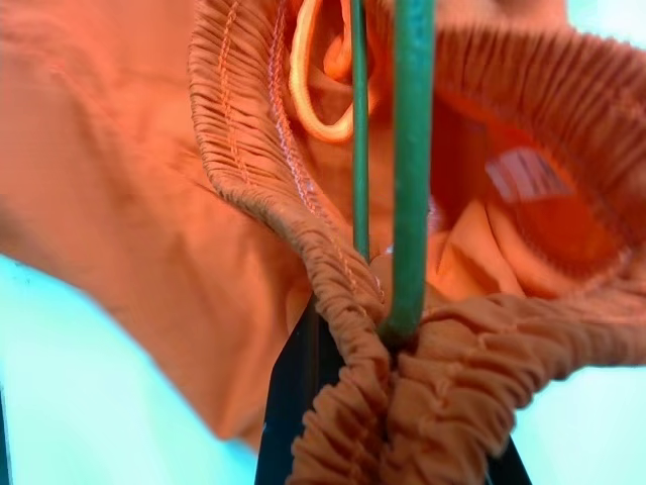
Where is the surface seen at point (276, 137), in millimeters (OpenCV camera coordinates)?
(-13, -32, 120)

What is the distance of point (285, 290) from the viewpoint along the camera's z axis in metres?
0.134

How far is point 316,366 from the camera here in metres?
0.063

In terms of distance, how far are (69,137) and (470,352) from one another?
0.483 feet

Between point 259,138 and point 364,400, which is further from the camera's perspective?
point 259,138

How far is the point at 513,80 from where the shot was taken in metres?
0.076

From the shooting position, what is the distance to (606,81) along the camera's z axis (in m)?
0.069

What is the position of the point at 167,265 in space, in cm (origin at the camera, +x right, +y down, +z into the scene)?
(-5.2, 0.7, 13.6)

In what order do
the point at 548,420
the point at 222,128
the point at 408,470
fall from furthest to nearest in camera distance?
the point at 548,420, the point at 222,128, the point at 408,470

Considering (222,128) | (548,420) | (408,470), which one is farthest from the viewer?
(548,420)

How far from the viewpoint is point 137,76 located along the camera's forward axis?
0.147 metres

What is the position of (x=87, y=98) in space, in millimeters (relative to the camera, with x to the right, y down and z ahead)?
(-85, -54, 144)

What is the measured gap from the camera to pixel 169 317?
0.435ft

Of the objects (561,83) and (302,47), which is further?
(302,47)

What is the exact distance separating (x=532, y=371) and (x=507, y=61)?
0.056 m

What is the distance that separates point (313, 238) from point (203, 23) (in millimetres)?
86

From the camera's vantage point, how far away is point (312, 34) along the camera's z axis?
0.119m

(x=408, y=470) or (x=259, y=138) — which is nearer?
(x=408, y=470)

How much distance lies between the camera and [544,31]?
70 mm

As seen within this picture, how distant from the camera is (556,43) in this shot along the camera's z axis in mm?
70

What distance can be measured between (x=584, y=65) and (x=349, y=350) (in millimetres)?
65

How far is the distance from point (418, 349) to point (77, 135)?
13.9 cm

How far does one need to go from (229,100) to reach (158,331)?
7.8 cm
